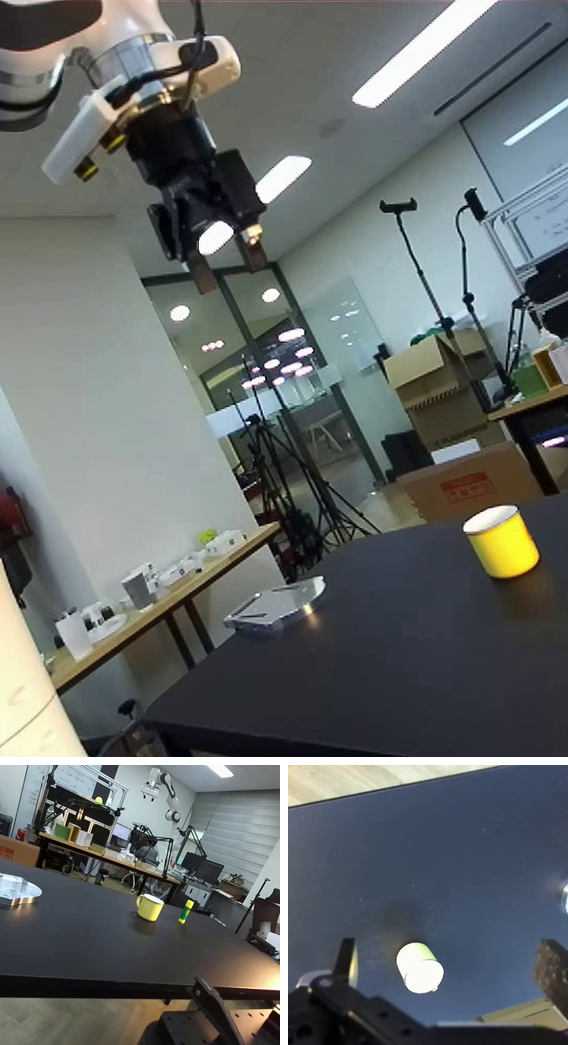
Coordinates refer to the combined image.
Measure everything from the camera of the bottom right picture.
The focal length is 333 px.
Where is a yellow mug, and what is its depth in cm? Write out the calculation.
Pixel: (418, 968)
Edge pixels: (409, 943), (431, 991)
Size in pixels = sqrt((431 - 409)^2 + (991 - 943)^2) = 53 px
Physical size: about 12.2 cm
Depth = focal length * physical size / size in pixels = 333 * 12.2 / 53 = 76.7 cm
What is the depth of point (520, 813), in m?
0.725
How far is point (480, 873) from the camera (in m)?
0.768
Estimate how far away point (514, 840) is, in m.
0.751
